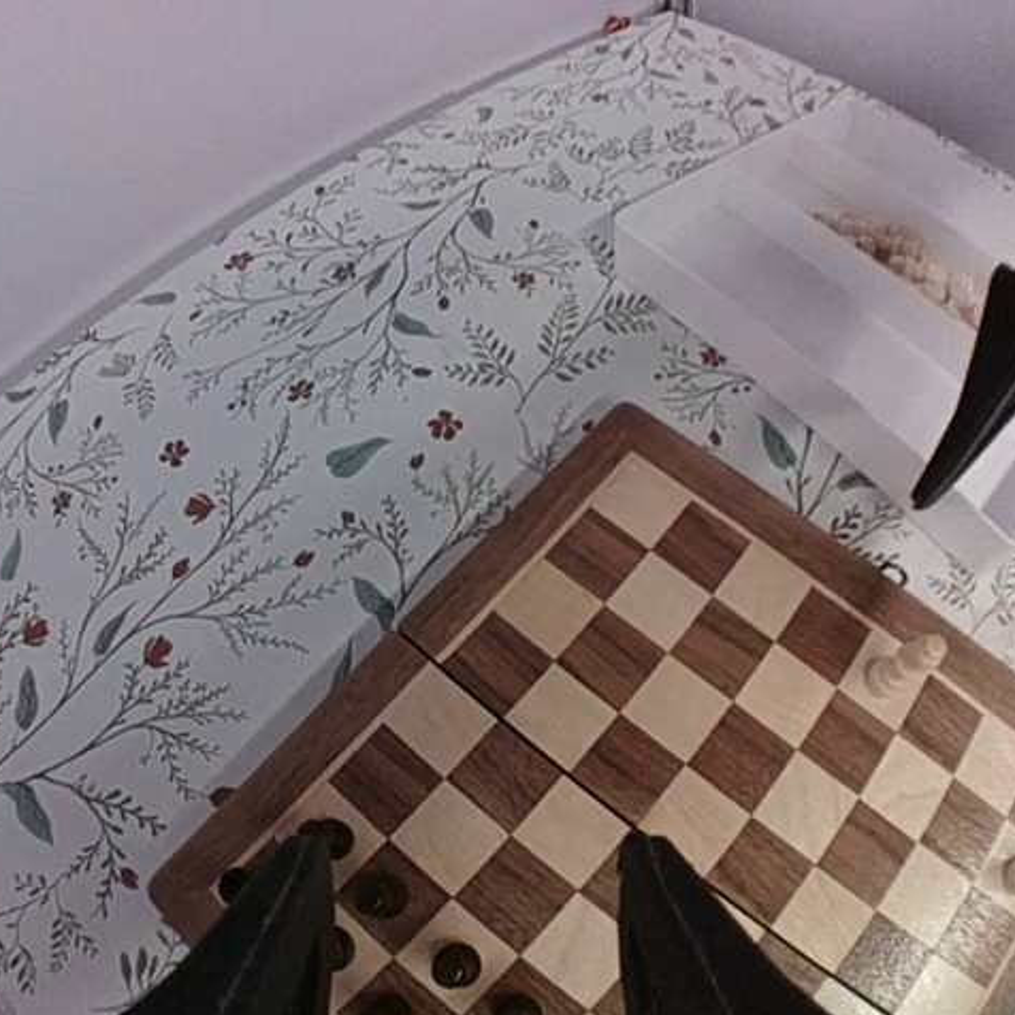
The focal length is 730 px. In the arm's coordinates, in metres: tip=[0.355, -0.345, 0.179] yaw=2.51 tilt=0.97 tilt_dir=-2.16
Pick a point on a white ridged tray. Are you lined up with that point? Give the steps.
White ridged tray: pixel (800, 299)
Where the gripper would land, going straight down: (509, 879)
Error right in the image ~ 0.173 m
Error up in the image ~ 0.282 m
Image right, in the arm's axes = (cos(yaw), sin(yaw)) = (cos(2.51), sin(2.51)) = (-0.807, 0.590)
Image up, in the arm's axes = (-sin(yaw), cos(yaw)) = (-0.590, -0.807)
Move = error right * image right + error up * image up = 0.173 * (-0.807, 0.590) + 0.282 * (-0.590, -0.807) = (-0.306, -0.126) m
New position = tip + move = (0.355, -0.345) + (-0.306, -0.126) = (0.049, -0.471) m
Length of the move = sqrt((-0.306)**2 + (-0.126)**2) = 0.331 m
Lined up (within 0.02 m)? 0.331 >= 0.02, so no
